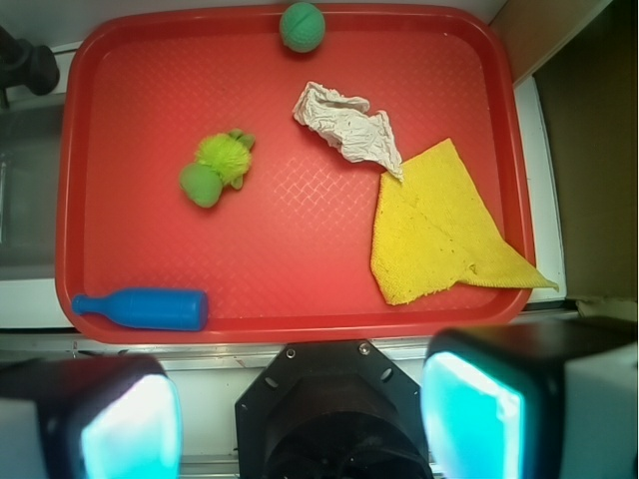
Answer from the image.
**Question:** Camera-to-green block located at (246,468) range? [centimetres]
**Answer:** I don't see any green block in this image.

**Question:** What is the distance between the camera and the yellow cloth? [centimetres]
**Answer:** That's 28.3 cm.

**Question:** Find a blue bottle and give the pixel.
**Answer:** (145,308)

**Question:** Can the camera see the red tray right now?
**Answer:** Yes.

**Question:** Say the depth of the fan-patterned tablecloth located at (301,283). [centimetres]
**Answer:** I don't see a fan-patterned tablecloth.

